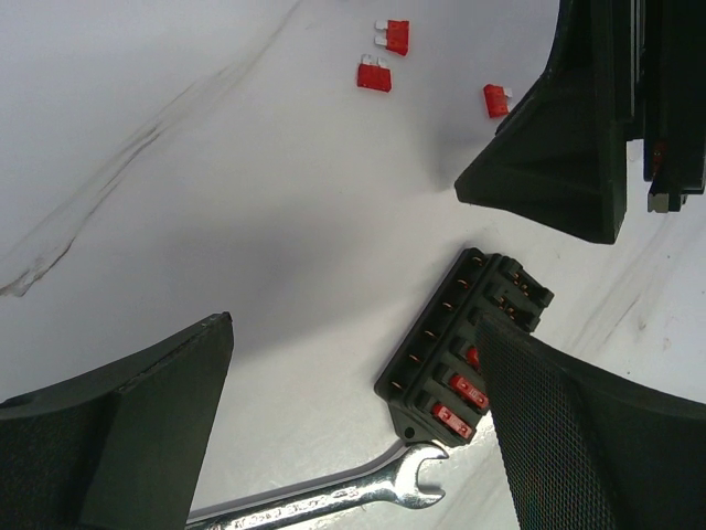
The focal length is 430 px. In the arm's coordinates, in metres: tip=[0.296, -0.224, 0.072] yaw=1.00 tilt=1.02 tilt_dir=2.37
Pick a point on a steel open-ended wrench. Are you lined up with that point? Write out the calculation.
Steel open-ended wrench: pixel (391, 483)
Going straight down, the gripper lands at: (300, 318)
Gap right in the picture ≈ 0.046 m
Gap up in the picture ≈ -0.080 m
Picture right, in the arm's axes = (cos(yaw), sin(yaw)) = (cos(1.00), sin(1.00)) = (0.540, 0.841)
Picture up, in the arm's axes = (-sin(yaw), cos(yaw)) = (-0.841, 0.540)
Move = gap right × picture right + gap up × picture up = 0.046 × (0.540, 0.841) + (-0.080) × (-0.841, 0.540) = (0.092, -0.005) m
Goal = tip + move = (0.296, -0.224) + (0.092, -0.005) = (0.388, -0.229) m
Length of the move = √(0.092² + (-0.005)²) = 0.092 m
Lined up (within 0.02 m)? 0.092 ≥ 0.02, so no
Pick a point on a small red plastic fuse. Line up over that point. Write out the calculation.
Small red plastic fuse: pixel (395, 41)
Going straight down, the gripper lands at: (300, 318)
Gap right in the picture ≈ 0.051 m
Gap up in the picture ≈ 0.153 m
Picture right, in the arm's axes = (cos(yaw), sin(yaw)) = (cos(1.00), sin(1.00)) = (0.540, 0.841)
Picture up, in the arm's axes = (-sin(yaw), cos(yaw)) = (-0.841, 0.540)
Move = gap right × picture right + gap up × picture up = 0.051 × (0.540, 0.841) + 0.153 × (-0.841, 0.540) = (-0.101, 0.126) m
Goal = tip + move = (0.296, -0.224) + (-0.101, 0.126) = (0.195, -0.098) m
Length of the move = √((-0.101)² + 0.126²) = 0.161 m
Lined up already (within 0.02 m)? 0.161 ≥ 0.02, so no
